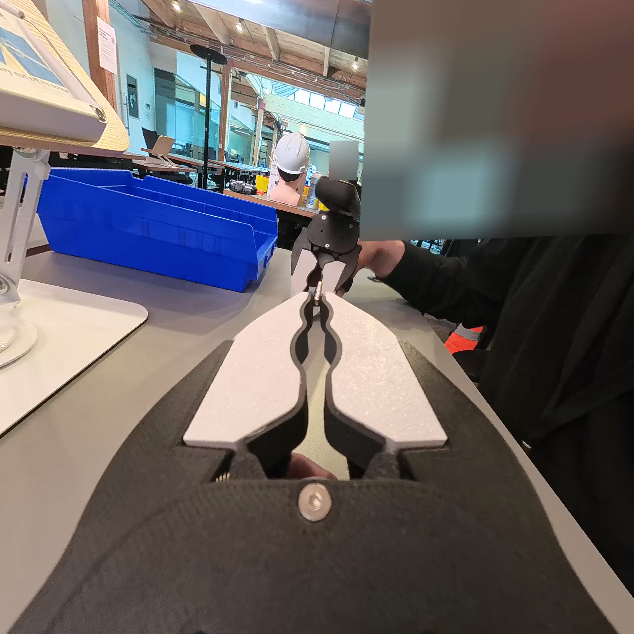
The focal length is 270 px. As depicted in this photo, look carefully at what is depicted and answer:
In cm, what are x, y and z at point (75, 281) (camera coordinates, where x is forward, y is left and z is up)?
(31.6, 28.7, 4.2)

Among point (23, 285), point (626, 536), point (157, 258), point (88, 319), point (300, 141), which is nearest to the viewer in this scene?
point (626, 536)

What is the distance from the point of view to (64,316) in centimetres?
25.4

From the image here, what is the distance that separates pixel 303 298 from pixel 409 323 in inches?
14.48

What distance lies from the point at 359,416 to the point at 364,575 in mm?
31

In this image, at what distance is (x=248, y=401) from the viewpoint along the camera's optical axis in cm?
7.2

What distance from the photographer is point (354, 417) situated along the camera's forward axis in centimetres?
6.8

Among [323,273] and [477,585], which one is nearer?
[477,585]

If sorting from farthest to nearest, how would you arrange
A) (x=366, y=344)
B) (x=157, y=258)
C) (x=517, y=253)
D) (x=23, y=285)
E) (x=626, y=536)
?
(x=517, y=253)
(x=157, y=258)
(x=23, y=285)
(x=626, y=536)
(x=366, y=344)

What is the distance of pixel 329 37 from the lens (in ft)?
10.669

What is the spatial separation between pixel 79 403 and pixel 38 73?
24.2 cm

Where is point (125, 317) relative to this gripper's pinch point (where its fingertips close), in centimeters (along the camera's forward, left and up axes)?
(13.2, 19.7, -1.0)

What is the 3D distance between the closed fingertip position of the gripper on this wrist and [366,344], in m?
0.057

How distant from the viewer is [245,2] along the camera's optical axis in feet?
10.121

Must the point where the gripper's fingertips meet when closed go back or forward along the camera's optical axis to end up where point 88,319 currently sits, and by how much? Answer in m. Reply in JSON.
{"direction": "forward", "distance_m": 0.115}

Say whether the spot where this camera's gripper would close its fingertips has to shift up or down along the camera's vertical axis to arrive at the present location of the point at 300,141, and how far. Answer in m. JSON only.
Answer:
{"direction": "up", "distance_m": 0.976}

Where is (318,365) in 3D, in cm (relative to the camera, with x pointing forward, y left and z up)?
(28.9, -0.2, -5.3)

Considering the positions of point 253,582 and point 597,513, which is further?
point 597,513

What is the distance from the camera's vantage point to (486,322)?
474 mm

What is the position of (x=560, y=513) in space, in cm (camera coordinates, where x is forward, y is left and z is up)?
(19.9, -18.2, -14.7)

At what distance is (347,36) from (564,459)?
465.5 centimetres

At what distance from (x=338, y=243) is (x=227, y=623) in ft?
1.177

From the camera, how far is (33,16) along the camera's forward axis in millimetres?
222

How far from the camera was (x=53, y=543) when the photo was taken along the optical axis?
0.406 feet

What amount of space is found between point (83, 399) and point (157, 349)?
0.227 ft

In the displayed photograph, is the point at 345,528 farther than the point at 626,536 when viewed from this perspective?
No

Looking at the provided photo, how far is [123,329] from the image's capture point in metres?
0.259
